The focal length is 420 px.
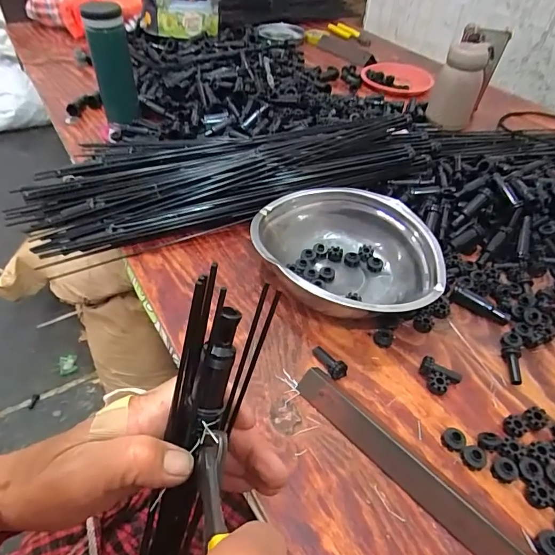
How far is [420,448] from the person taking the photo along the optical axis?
0.365 m

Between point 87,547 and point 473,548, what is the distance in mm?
345

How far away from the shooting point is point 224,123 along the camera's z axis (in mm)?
744

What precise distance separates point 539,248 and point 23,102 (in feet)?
8.789

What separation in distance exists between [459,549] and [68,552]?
0.350 m

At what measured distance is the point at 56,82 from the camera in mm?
895

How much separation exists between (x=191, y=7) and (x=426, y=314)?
0.962m

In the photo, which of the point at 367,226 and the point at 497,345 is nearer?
the point at 497,345

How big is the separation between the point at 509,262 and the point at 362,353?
0.250 metres

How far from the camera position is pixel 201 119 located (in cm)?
75.4

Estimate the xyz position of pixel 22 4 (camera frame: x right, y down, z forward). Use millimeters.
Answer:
(-707, -759, 1154)

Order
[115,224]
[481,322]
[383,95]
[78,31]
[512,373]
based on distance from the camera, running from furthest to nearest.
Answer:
[78,31] → [383,95] → [115,224] → [481,322] → [512,373]

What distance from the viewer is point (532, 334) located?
17.68 inches

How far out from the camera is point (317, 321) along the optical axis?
46.0cm

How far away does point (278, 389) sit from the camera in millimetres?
400

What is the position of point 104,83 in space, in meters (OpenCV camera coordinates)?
(-0.306, -0.343, 0.736)

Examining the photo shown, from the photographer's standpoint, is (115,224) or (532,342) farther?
(115,224)

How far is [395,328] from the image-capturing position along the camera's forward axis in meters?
0.455

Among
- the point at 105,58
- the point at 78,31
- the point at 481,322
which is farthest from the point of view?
the point at 78,31

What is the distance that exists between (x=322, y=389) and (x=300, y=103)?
569 millimetres

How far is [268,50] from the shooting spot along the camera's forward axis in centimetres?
91.7

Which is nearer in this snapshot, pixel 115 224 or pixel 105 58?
pixel 115 224

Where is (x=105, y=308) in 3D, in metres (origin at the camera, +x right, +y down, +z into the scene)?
(-0.420, 0.076, 1.019)
